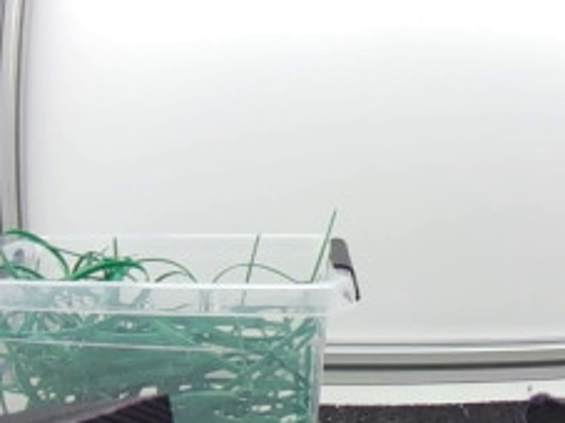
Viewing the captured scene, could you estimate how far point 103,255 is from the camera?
1.506 feet

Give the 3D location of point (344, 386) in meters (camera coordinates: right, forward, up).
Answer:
(0.064, 0.572, -0.185)

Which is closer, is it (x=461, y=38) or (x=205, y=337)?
(x=205, y=337)

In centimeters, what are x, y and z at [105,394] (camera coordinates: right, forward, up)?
(-10.8, 31.6, -10.7)

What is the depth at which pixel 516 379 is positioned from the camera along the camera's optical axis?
56.5 centimetres

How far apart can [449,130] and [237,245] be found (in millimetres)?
283

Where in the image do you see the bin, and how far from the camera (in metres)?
[153,367], 0.309 metres

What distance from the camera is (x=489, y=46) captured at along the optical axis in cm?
58.1

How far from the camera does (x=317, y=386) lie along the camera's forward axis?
12.13 inches

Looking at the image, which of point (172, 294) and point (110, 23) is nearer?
point (172, 294)

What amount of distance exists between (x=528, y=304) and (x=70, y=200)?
0.55 m

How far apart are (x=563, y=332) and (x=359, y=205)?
294 millimetres

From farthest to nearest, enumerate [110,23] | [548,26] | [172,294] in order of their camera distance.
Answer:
[110,23] → [548,26] → [172,294]

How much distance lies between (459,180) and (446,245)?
0.07 m

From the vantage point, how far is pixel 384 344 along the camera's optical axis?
0.60 meters

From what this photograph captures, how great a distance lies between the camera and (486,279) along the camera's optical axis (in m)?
0.61

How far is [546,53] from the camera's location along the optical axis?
57.5 centimetres

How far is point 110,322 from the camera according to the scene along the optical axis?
30.2 cm
